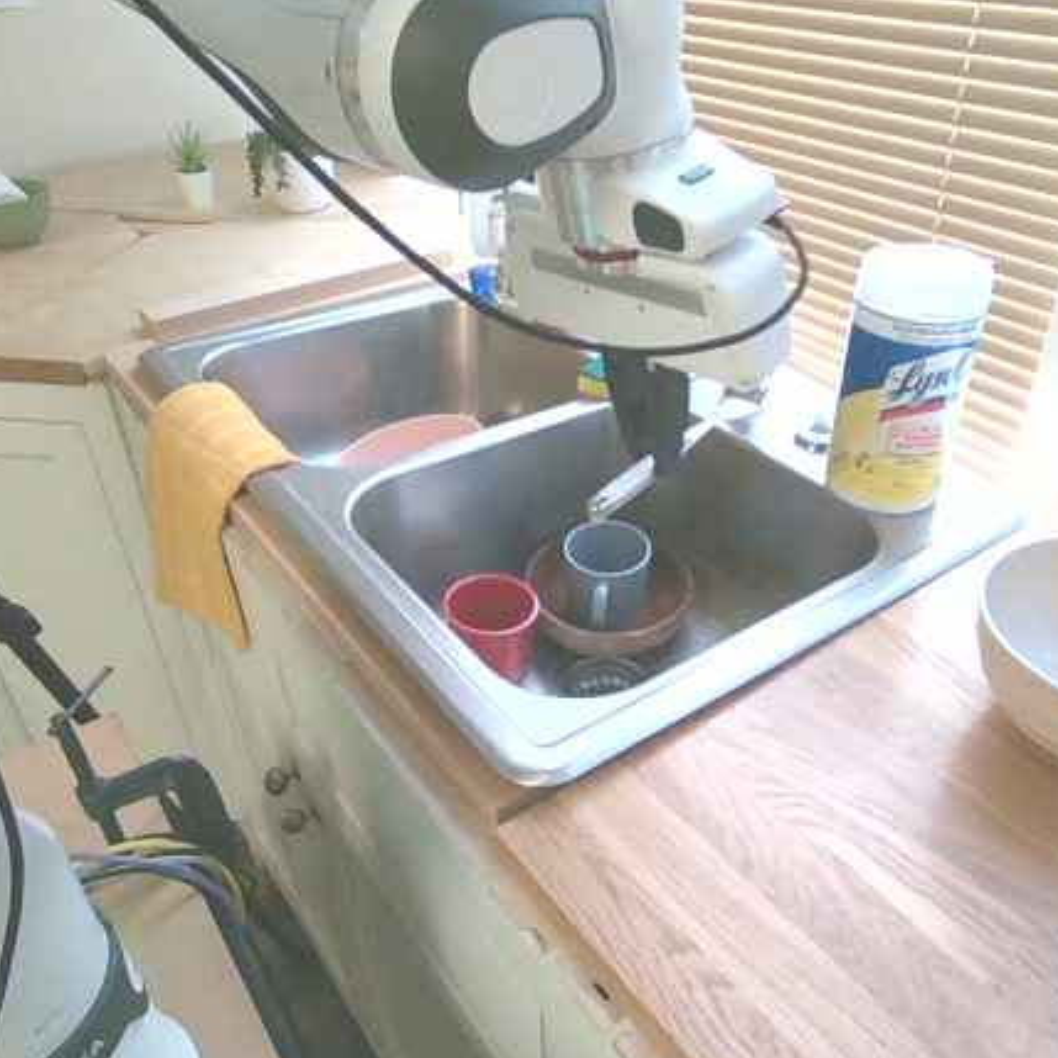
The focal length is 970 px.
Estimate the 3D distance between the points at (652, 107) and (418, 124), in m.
0.129
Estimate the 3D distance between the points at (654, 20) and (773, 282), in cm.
13.3
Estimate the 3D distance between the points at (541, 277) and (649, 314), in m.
0.093
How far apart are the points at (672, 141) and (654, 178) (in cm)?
2.1
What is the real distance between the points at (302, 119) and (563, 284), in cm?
17.8
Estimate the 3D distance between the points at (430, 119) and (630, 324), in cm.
19.3
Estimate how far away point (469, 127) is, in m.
0.401
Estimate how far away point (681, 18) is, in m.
0.461
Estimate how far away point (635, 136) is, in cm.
47.4
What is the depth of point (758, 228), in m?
0.496
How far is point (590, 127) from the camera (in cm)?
43.5
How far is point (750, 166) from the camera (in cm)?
49.1
